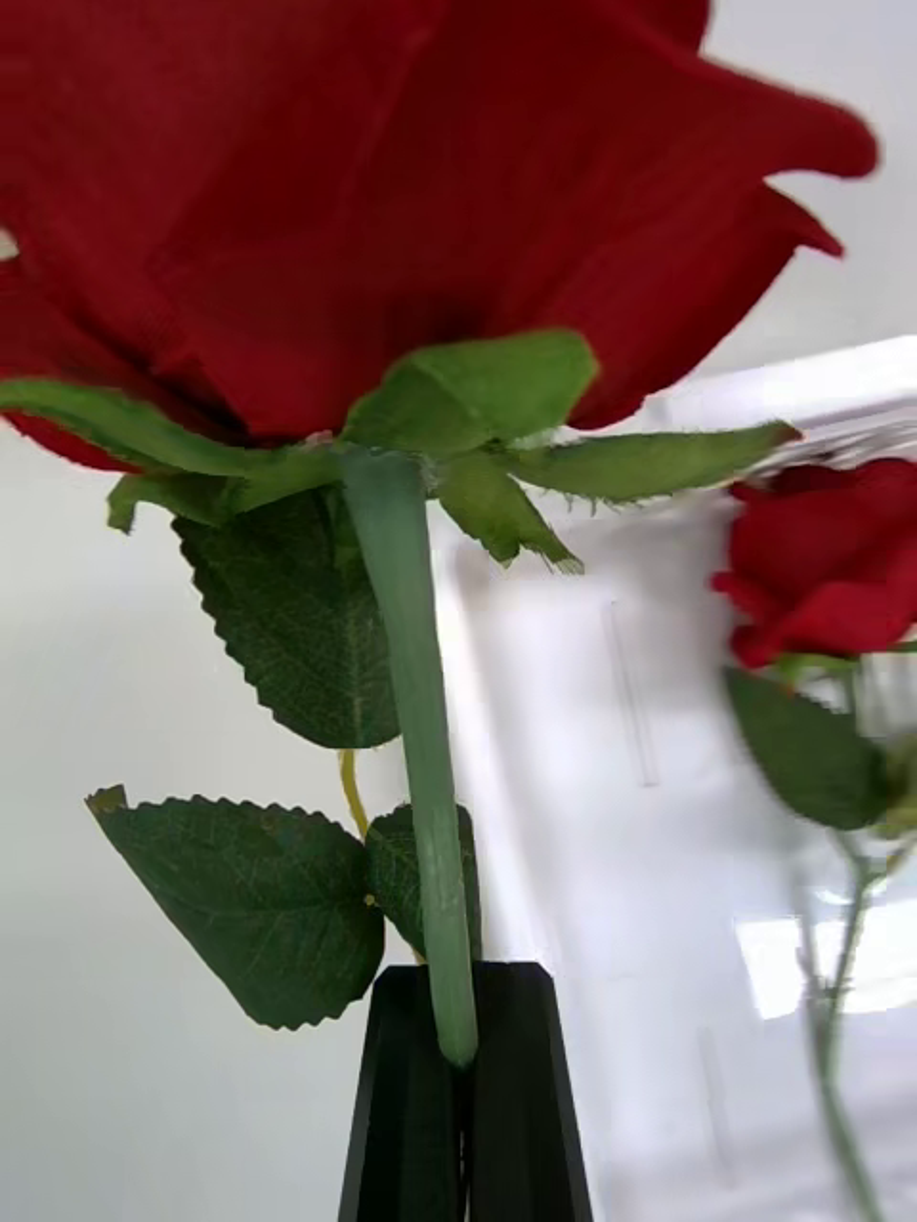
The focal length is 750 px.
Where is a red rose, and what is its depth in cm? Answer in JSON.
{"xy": [801, 558], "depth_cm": 25.1}
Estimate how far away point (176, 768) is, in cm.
29.6
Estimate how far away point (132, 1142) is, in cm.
30.6
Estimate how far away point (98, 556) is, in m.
0.289
